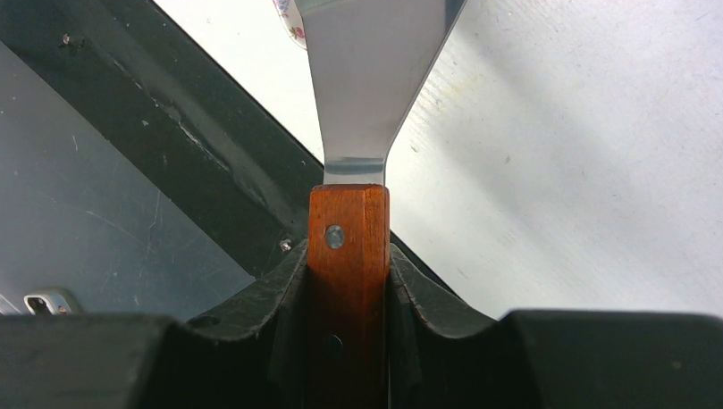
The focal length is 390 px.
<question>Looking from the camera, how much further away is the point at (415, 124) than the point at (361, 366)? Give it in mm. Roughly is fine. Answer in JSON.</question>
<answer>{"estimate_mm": 144}</answer>
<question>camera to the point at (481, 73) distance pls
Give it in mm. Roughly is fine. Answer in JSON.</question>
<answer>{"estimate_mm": 223}</answer>
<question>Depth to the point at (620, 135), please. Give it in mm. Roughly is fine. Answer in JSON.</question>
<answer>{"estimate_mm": 213}</answer>
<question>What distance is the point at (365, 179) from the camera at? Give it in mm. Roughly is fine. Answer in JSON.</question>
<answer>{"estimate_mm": 116}</answer>
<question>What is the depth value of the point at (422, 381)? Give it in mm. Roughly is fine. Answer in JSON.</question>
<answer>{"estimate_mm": 65}</answer>
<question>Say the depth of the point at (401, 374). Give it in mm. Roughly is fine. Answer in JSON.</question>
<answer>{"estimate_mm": 89}</answer>
